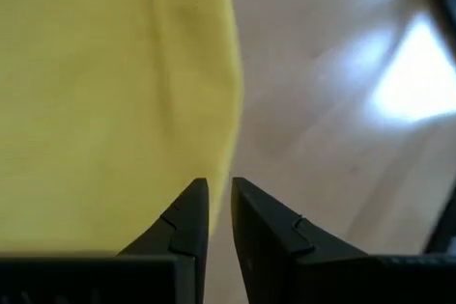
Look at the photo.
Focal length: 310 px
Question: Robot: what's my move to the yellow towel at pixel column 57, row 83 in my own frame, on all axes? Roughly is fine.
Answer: left: 9 cm, up: 2 cm, forward: 9 cm

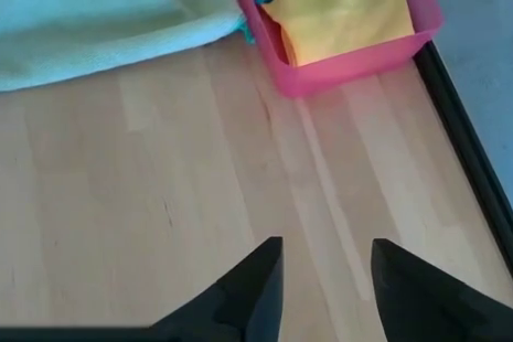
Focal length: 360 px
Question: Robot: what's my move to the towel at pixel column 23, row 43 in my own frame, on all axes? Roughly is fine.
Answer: left: 29 cm, up: 8 cm, forward: 30 cm

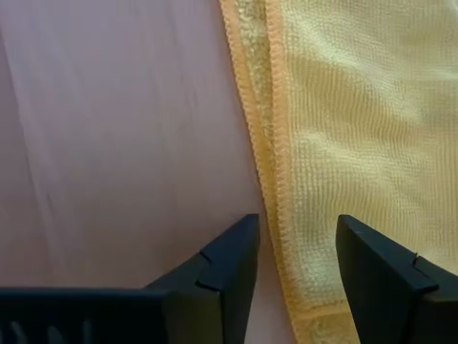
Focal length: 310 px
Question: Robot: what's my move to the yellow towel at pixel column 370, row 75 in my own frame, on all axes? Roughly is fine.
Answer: right: 3 cm, up: 5 cm, forward: 4 cm

